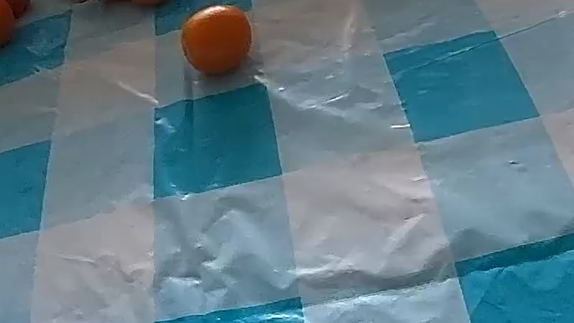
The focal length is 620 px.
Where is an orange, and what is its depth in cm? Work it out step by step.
Pixel: (218, 36)
Opposite edges: (181, 40), (251, 40)
Span in pixels = 251 - 181 = 70 px
True span: about 3.4 cm
Depth = focal length * true span / span in pixels = 620 * 3.4 / 70 = 30.1 cm
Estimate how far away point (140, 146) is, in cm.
28.7
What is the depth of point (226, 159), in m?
0.268
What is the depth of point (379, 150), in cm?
24.8
